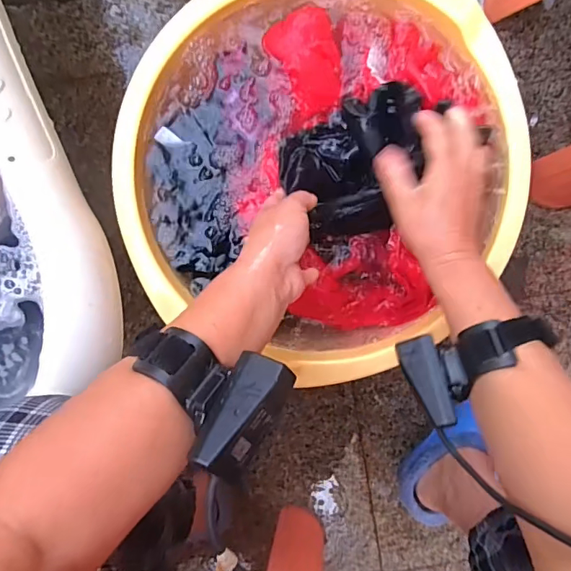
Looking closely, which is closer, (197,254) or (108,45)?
(197,254)

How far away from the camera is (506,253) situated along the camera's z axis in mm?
464

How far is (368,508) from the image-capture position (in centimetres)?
72.7

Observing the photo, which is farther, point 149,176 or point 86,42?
point 86,42

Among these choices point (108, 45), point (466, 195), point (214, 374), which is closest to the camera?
point (214, 374)

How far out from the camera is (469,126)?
1.318ft

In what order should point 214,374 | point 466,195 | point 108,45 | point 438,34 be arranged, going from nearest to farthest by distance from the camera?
point 214,374 < point 466,195 < point 438,34 < point 108,45

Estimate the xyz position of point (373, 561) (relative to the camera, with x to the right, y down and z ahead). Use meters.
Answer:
(0.138, 0.429, 0.744)

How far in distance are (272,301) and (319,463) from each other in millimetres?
460

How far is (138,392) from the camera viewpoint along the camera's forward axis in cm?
26.6

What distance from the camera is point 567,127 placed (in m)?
0.627

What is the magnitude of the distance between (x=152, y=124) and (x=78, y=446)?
332mm

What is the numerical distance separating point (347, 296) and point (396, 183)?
14.3 centimetres

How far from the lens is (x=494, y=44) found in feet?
1.417

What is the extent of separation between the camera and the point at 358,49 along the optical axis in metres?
0.445

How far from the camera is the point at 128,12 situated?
60.1 centimetres

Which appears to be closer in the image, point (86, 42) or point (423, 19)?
point (423, 19)

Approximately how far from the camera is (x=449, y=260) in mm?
373

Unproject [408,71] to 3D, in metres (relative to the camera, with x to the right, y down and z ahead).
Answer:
(0.122, -0.213, 0.444)

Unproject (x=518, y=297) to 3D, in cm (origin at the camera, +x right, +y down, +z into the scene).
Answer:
(33.7, 1.5, 66.1)

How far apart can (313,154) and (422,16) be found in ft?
0.552

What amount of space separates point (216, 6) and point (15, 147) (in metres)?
0.230

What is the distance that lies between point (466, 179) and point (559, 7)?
1.340 ft
